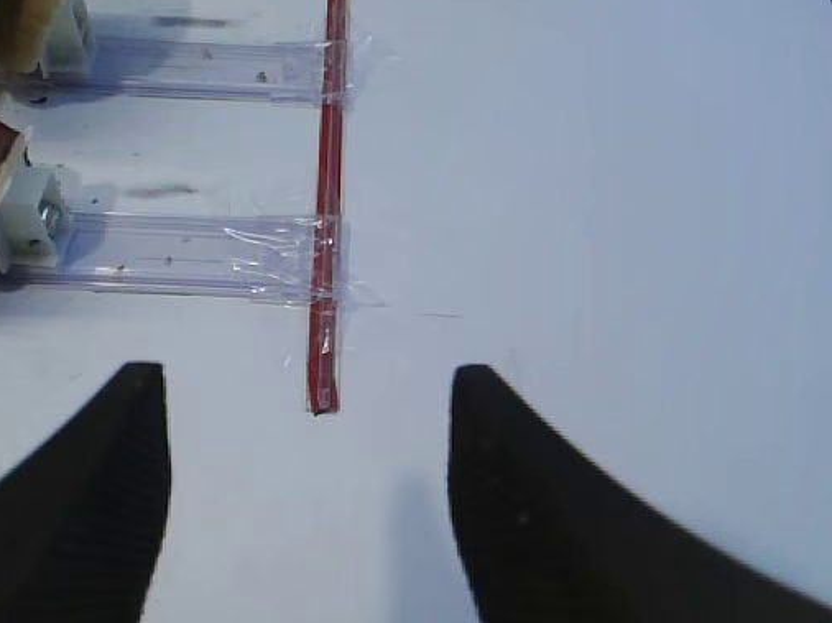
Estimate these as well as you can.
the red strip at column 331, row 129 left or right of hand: right
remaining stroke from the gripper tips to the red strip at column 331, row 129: 0.266 m
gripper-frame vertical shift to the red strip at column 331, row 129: down by 0.032 m
